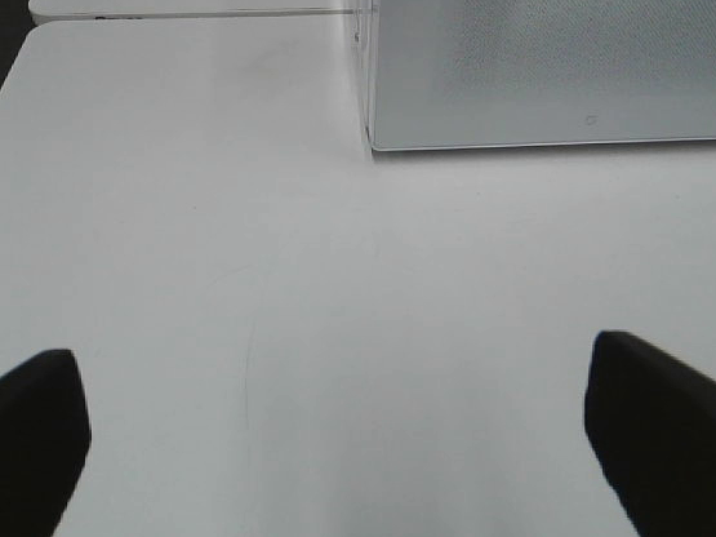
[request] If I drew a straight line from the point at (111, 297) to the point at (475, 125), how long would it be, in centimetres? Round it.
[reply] 30 cm
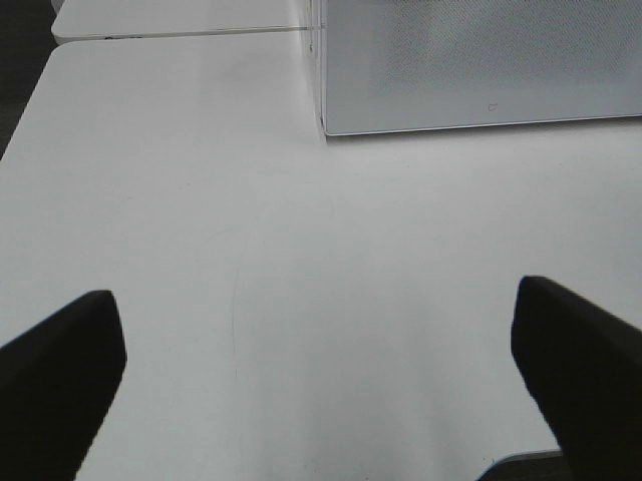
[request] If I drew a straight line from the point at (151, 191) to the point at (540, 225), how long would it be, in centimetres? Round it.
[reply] 37 cm
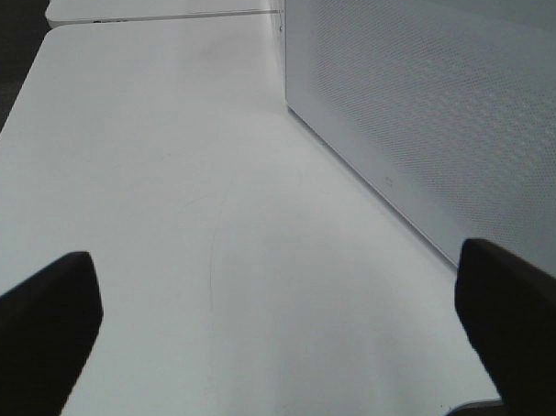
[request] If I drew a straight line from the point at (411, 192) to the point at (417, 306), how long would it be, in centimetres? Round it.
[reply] 10 cm
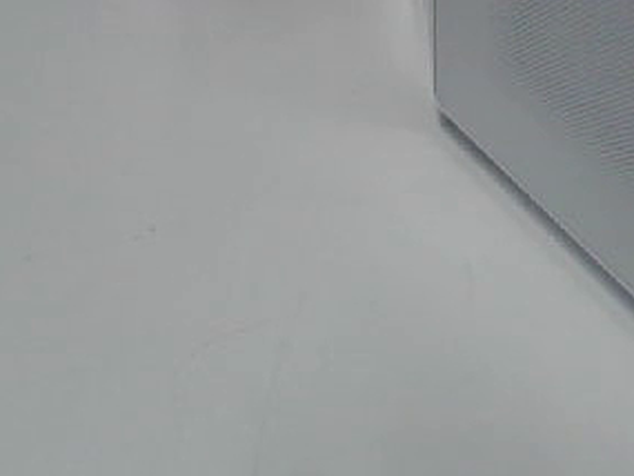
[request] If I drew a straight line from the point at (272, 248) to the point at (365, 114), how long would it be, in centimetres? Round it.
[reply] 10 cm
